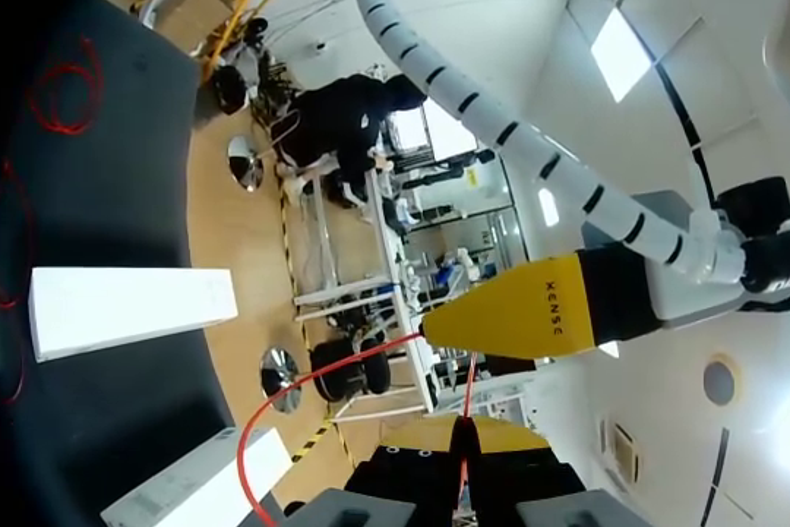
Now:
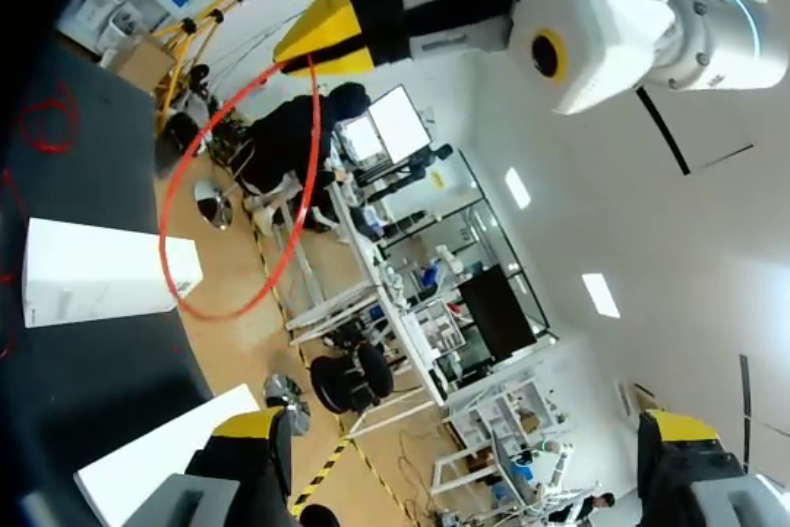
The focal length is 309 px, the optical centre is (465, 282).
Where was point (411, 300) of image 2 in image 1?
[421, 297]
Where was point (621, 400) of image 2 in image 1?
[599, 436]
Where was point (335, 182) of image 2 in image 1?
[374, 169]
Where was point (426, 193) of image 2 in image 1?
[458, 189]
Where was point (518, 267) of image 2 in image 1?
hidden
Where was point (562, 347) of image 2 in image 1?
[555, 371]
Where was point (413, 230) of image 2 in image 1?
[436, 222]
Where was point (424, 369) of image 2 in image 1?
[422, 372]
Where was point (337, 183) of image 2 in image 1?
[375, 170]
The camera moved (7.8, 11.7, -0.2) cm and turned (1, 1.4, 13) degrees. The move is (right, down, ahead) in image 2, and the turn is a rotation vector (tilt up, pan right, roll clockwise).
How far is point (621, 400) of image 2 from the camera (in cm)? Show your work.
Match in image 1: (599, 436)
Lens distortion: too large to triangulate
Depth by eye ~ 404.0 cm
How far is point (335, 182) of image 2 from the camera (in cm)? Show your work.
Match in image 1: (374, 169)
Lens distortion: too large to triangulate
Depth by eye ~ 177.8 cm
